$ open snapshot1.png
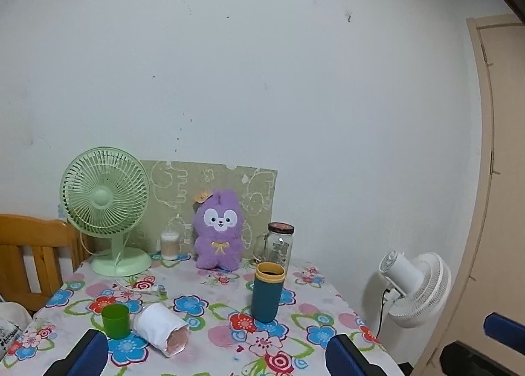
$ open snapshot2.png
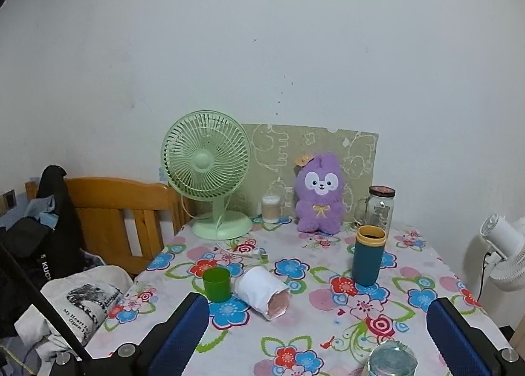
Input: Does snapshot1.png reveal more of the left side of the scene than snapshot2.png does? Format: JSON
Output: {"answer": "no"}
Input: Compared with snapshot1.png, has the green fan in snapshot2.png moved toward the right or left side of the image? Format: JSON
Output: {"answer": "right"}
